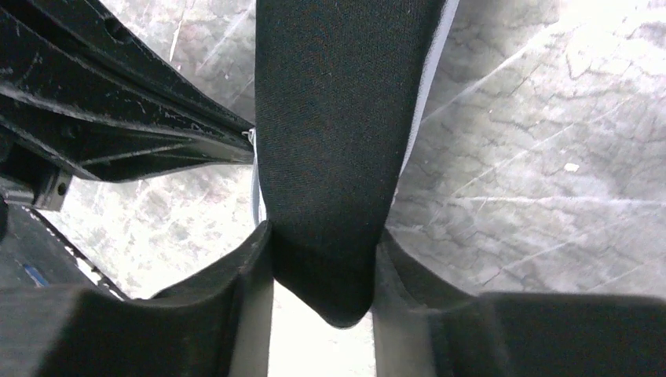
sensor-to-spot at pixel (330, 56) distance	4 inches.
the spot at pixel (34, 195) distance from the spot at pixel (517, 123)	8 inches.
depth at the spot at pixel (34, 195)	6 inches.
less depth (the spot at pixel (48, 250) vs the spot at pixel (507, 53))	The spot at pixel (507, 53).
